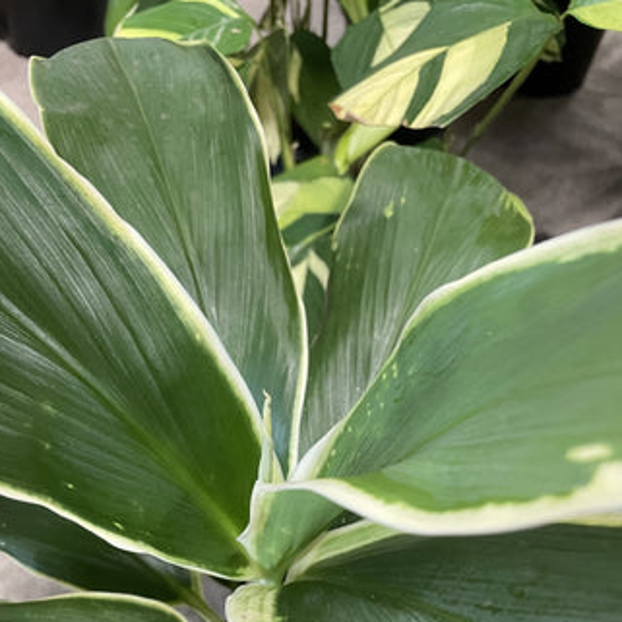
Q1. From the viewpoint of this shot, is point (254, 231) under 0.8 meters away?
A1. Yes.

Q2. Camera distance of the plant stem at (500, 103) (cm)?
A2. 68 centimeters.

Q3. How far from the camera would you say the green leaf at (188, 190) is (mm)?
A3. 504 millimeters.

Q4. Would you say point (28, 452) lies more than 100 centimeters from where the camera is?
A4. No.

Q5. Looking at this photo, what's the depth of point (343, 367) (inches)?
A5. 21 inches.

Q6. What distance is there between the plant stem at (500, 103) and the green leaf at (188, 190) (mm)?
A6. 253 millimeters.

